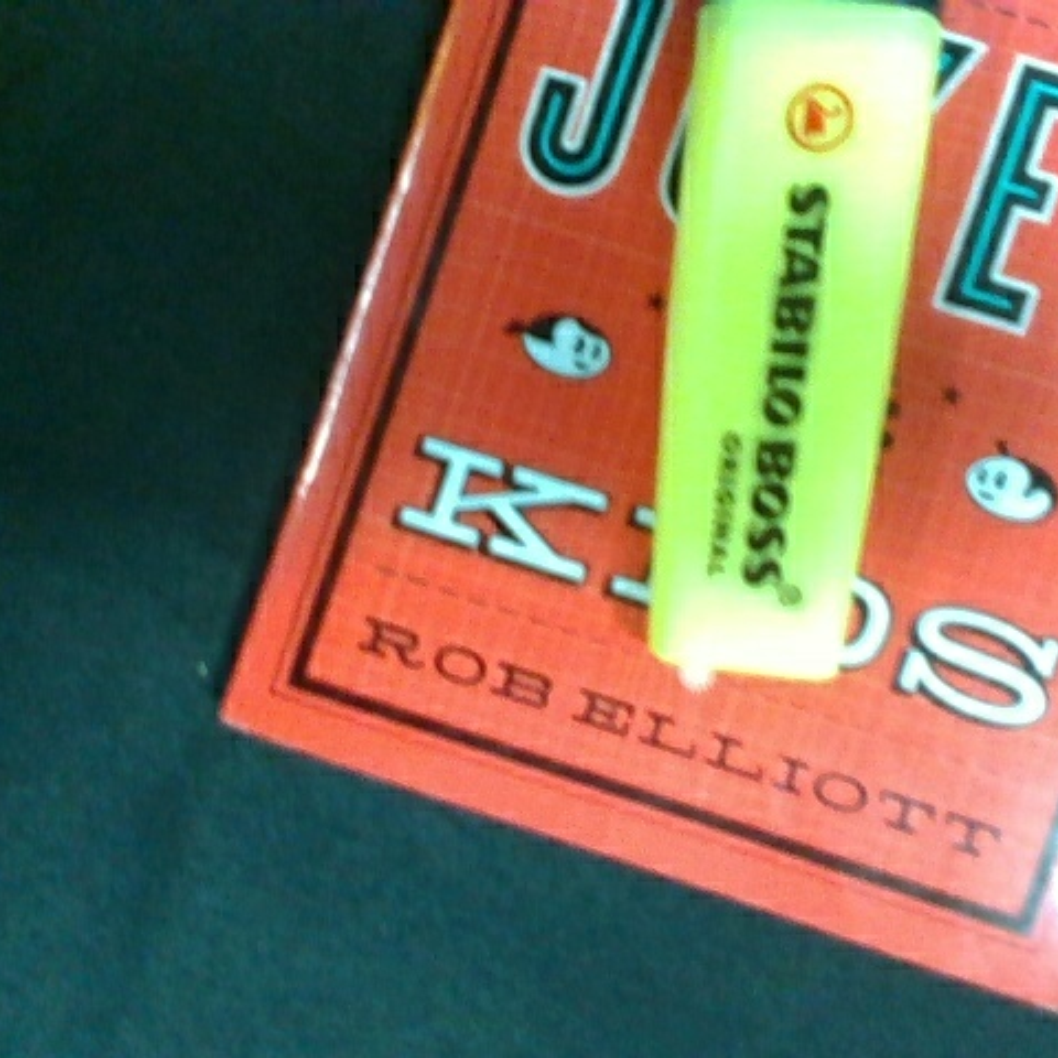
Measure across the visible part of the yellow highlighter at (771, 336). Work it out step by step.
Real size ≈ 2.5 cm
Opposite edges: (668, 325), (893, 350)
Size in the image = sqrt((893 - 668)^2 + (350 - 325)^2) = 226 px
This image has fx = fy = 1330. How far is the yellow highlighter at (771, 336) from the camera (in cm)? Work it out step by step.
Depth = focal length * real size / size in the image = 1330 * 2.5 / 226 = 14.7 cm
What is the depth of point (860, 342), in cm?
14.6
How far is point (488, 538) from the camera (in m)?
0.16
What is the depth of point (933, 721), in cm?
15.9
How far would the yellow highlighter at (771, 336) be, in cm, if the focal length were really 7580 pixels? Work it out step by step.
Depth = focal length * real size / size in the image = 7580 * 2.5 / 226 = 83.8 cm
